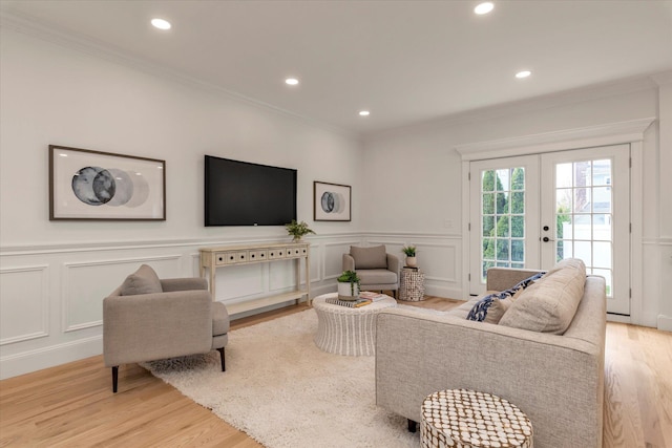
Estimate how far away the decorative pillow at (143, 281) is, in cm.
251.0
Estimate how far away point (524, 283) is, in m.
2.315
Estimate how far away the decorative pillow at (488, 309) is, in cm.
184.2
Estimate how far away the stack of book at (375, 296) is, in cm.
345.1
